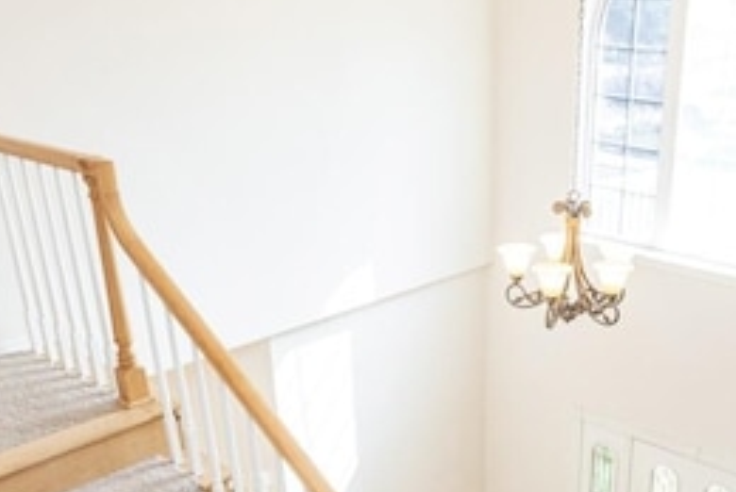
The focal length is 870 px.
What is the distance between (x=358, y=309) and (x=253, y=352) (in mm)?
690

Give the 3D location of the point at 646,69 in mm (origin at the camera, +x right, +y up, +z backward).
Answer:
(1601, 1007, -4956)

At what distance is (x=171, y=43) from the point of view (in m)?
4.18

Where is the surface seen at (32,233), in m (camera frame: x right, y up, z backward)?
(-1.24, 0.02, -3.71)

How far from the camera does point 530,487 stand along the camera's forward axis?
19.1ft

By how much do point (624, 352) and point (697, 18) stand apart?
6.32ft

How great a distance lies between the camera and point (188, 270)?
14.4 feet

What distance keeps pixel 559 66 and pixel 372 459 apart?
265 cm

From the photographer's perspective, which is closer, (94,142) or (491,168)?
(94,142)

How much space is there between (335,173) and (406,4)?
1.01 m

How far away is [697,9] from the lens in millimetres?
4671

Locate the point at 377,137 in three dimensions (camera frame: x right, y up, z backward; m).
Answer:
(0.09, 0.58, -5.04)

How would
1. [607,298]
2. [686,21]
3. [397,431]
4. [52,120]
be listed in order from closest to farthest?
[607,298] → [52,120] → [686,21] → [397,431]

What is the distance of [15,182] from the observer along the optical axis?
3.70 m

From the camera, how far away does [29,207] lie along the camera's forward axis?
364 cm

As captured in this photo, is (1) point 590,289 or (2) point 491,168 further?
(2) point 491,168

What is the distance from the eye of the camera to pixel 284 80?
4605 mm

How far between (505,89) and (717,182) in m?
1.46

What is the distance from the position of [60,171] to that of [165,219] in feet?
2.93

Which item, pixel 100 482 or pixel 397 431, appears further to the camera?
pixel 397 431

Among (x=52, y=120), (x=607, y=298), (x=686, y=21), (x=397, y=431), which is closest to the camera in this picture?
(x=607, y=298)

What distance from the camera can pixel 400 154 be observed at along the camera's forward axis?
5.17 metres

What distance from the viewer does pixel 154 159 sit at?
4.21 meters
